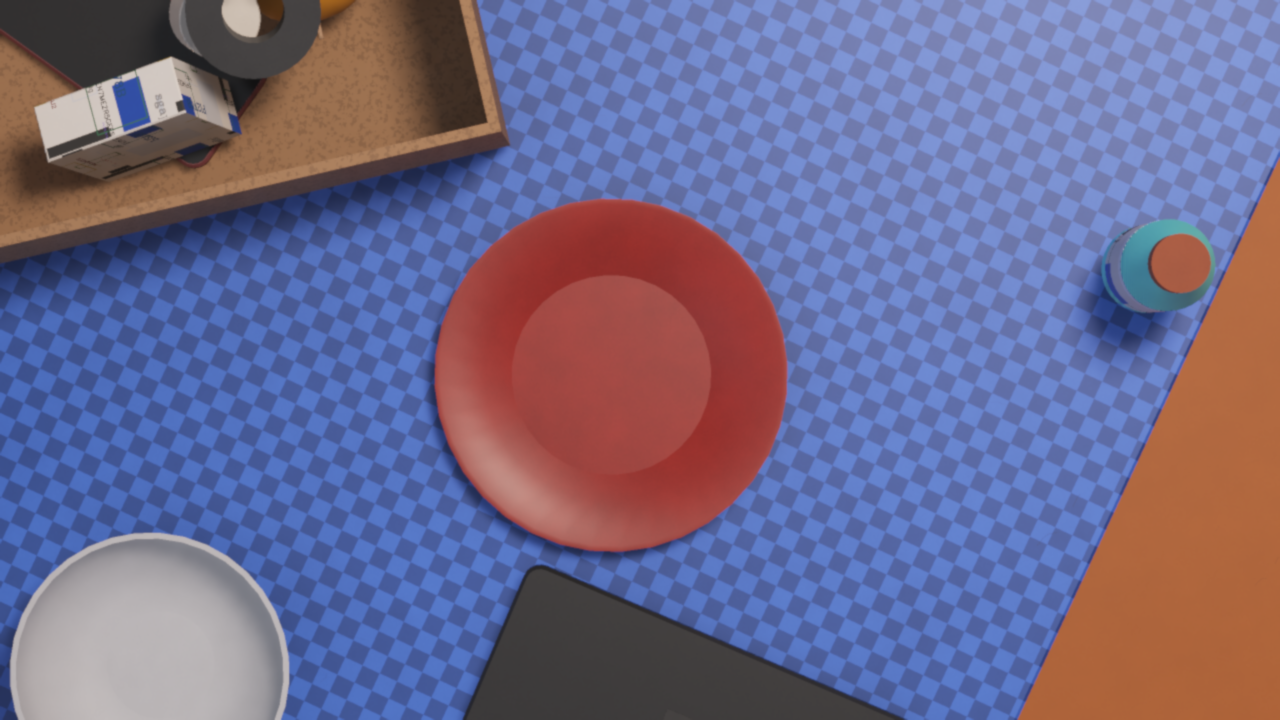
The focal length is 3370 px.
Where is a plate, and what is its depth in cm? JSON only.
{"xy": [611, 375], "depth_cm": 182.0}
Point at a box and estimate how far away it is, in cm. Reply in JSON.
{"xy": [137, 120], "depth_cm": 173.1}
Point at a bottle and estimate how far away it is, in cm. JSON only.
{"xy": [1158, 266], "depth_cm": 170.2}
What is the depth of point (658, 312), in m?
1.820
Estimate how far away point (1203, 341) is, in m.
2.563
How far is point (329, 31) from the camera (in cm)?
182.1
